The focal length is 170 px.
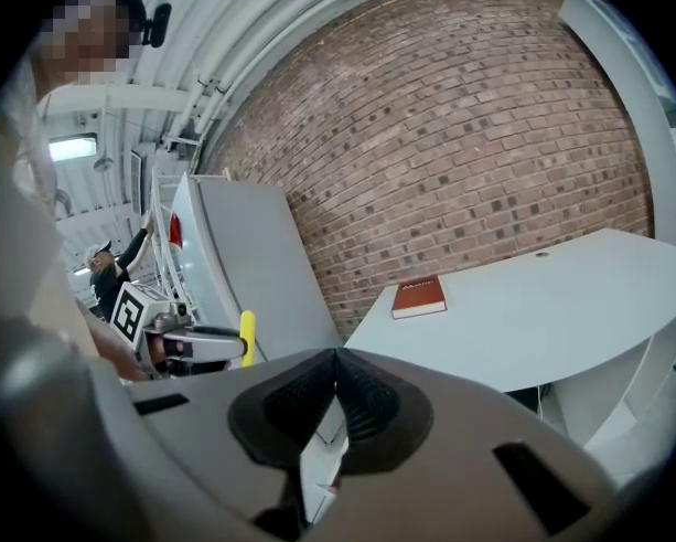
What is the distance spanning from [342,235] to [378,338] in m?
0.61

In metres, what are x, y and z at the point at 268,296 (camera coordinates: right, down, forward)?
(-0.310, 0.114, 0.711)

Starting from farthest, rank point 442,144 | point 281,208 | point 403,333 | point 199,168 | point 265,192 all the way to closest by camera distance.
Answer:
1. point 199,168
2. point 281,208
3. point 265,192
4. point 442,144
5. point 403,333

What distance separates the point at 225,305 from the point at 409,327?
628mm

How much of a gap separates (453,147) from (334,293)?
1001mm

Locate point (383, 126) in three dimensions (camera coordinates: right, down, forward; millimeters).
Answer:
(215, -692, 633)

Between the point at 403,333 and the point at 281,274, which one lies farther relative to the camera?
the point at 281,274

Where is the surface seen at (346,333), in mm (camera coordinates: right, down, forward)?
(60, 435, 1110)

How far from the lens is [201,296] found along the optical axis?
653 mm

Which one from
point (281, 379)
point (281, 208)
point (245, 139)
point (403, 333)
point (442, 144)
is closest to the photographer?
point (281, 379)

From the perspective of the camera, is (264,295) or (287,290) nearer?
(264,295)

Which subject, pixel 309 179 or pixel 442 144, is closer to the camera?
pixel 442 144

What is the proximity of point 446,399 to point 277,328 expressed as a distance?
75.6cm

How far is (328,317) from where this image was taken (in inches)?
40.45

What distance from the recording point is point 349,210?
854 millimetres

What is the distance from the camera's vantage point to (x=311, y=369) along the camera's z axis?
76mm

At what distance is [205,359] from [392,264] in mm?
813

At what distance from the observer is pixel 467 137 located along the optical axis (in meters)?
0.48

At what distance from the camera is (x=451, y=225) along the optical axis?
640 mm

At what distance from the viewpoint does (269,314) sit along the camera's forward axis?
69.0 centimetres

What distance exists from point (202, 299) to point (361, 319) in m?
0.88

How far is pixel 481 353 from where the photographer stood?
25.3 cm

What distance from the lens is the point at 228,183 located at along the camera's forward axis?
640mm
